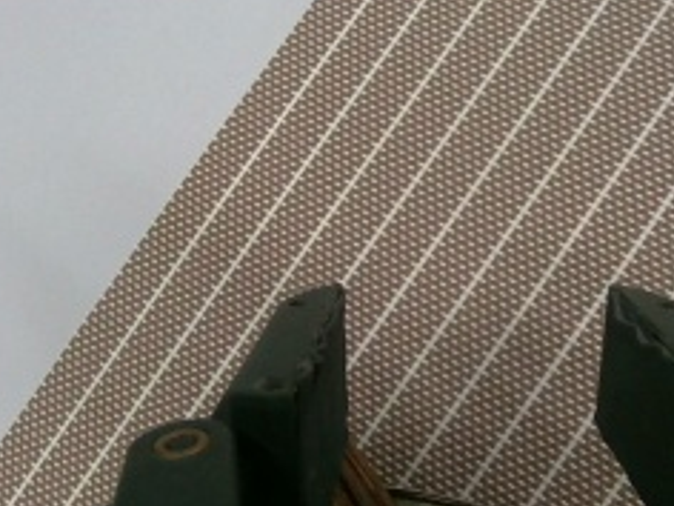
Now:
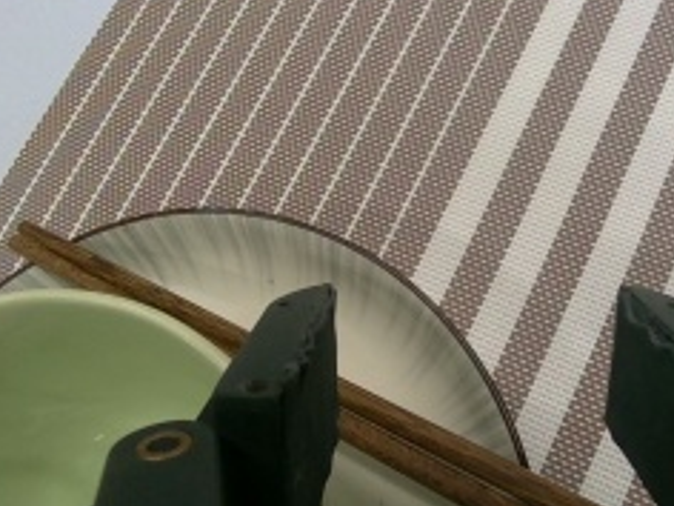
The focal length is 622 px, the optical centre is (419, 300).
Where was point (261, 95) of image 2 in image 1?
[502, 235]
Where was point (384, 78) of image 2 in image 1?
out of view
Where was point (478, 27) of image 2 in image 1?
out of view
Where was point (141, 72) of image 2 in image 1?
[323, 155]
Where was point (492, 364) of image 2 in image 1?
out of view
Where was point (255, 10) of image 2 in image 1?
[505, 89]
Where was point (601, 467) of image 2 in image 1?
out of view
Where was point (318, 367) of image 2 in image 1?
on the gripper
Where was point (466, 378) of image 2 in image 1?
out of view
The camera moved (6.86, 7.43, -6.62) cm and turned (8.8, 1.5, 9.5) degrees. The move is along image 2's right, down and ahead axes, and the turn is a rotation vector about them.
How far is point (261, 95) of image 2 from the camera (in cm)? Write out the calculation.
Match in image 1: (502, 235)
Lens distortion: small
With the camera's turn undone = (502, 235) rotated by (-8.8, -1.5, -9.5) degrees = (481, 319)
Parallax in y = 319 - 95 = 224 px
Pixels from centre = 319 - 300 = 19 px
Depth = (focal length * move down - pixels from centre * move ahead) / parallax = (622 * 7.43 - 19 * (-6.62)) / 224 = (4621.46 - (-125.78)) / 224 = 4747.24 / 224 = 21.2 cm
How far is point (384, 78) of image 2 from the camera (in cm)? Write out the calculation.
Match in image 1: out of view, so can't triangulate
Estimated depth: about 20.6 cm
